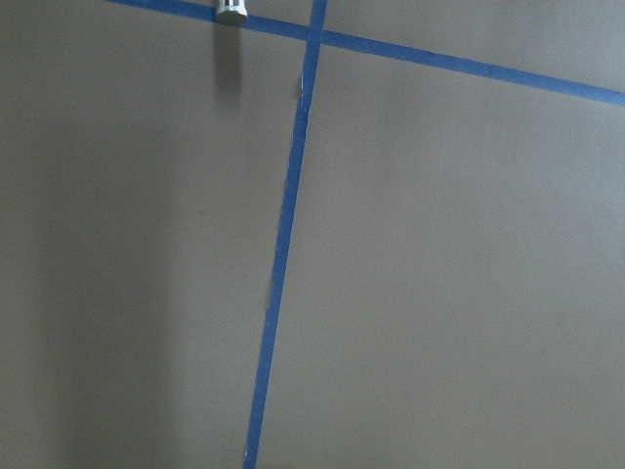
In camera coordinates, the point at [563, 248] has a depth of 37.1 centimeters.
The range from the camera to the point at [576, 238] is 37.2 centimeters.
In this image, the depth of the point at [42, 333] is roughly 32.2 centimeters.
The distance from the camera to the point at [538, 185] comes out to 36.1 centimeters.
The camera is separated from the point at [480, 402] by 37.7 centimeters.
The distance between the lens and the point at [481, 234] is 35.9 centimeters.
